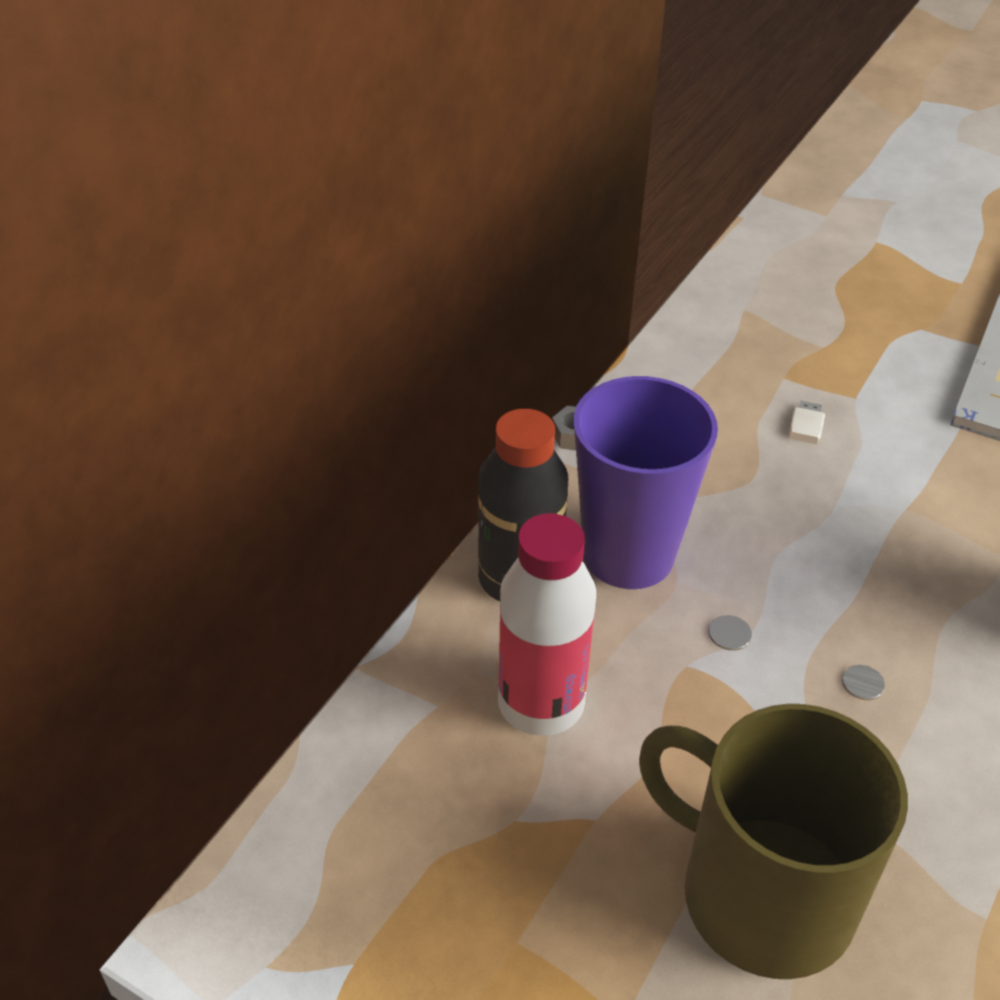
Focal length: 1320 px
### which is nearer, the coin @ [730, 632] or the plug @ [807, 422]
The coin is the nearer one.

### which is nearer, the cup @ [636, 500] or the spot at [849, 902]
The spot at [849, 902] is the nearer one.

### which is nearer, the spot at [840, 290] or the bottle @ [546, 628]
The bottle @ [546, 628] is the nearer one.

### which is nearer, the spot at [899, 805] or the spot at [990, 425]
The spot at [899, 805] is the nearer one.

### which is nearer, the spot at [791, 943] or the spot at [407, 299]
The spot at [791, 943] is the nearer one.

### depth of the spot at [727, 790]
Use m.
I'd say 0.606 m.

